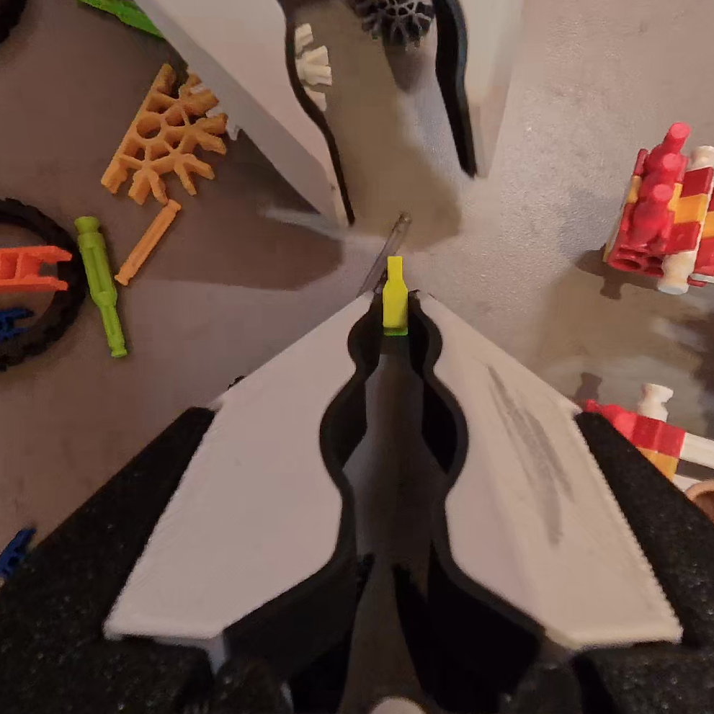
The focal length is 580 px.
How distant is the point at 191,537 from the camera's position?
0.076 m

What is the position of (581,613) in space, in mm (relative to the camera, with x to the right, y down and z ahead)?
(26, 29, 63)

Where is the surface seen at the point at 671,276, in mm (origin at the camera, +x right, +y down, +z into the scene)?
(69, -17, 121)

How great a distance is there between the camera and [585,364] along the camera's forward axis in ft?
0.491

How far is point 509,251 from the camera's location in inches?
6.13

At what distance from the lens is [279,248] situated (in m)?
0.158

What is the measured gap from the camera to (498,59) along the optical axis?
12.1 centimetres

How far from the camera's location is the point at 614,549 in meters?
0.070

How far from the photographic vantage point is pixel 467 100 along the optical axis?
123 mm

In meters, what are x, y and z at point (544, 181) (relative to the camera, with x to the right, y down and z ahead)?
(0.053, -0.049, 0.158)

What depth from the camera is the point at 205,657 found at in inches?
2.47

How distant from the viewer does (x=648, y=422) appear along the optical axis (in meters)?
0.111

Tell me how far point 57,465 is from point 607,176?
164 mm
